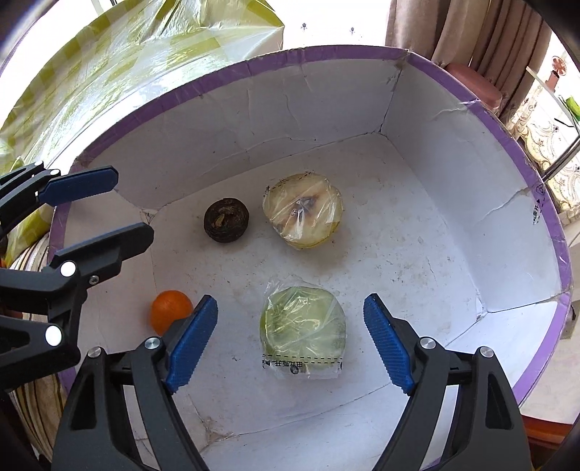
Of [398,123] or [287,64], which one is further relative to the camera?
[398,123]

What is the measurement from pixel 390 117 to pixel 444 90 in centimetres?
8.1

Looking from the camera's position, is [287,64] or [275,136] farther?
[275,136]

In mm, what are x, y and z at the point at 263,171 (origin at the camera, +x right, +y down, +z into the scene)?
(-28, -70, 218)

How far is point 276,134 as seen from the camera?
0.190 metres

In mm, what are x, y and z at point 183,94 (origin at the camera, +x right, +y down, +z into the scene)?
(-74, -100, 116)

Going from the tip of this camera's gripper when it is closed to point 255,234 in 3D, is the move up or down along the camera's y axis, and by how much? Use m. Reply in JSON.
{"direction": "up", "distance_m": 0.042}

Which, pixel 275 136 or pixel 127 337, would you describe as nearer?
pixel 127 337

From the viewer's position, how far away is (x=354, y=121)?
0.204 meters

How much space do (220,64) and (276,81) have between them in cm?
4.6

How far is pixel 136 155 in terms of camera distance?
0.452ft

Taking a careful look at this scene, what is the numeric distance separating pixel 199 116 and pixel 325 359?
7.43 inches

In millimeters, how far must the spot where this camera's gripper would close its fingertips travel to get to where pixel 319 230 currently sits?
58

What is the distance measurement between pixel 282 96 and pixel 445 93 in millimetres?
141

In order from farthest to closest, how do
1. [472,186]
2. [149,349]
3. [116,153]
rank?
[472,186], [116,153], [149,349]

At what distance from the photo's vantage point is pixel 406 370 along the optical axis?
0.061m

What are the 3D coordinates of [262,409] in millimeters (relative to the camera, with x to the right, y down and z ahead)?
(-24, 142, 145)

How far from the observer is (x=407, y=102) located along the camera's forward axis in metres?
0.167

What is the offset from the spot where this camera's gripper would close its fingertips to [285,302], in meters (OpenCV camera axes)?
(-0.005, 0.004, 0.012)

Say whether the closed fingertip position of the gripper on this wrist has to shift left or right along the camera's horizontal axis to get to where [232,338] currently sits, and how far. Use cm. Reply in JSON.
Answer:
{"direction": "left", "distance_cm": 5.0}

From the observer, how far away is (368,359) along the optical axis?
0.508 feet

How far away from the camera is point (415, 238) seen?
186 mm

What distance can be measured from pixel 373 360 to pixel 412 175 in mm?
186

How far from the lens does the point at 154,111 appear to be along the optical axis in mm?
115

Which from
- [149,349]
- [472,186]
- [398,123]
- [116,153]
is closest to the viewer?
[149,349]

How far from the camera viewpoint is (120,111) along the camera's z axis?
4.81 inches

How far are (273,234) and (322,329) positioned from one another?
3.72 inches
